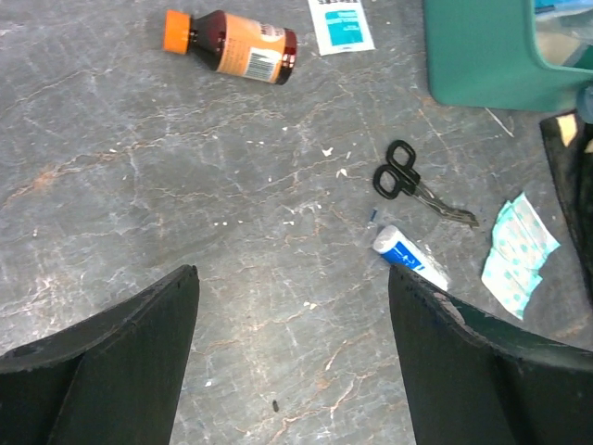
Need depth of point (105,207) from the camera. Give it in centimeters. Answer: Roughly 30.0 cm.
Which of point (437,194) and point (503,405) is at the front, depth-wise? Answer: Point (503,405).
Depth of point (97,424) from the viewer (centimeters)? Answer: Roughly 7.3 cm.
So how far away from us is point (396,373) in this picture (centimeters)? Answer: Roughly 40.3 cm.
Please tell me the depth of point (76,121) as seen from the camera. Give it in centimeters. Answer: Roughly 29.4 cm.
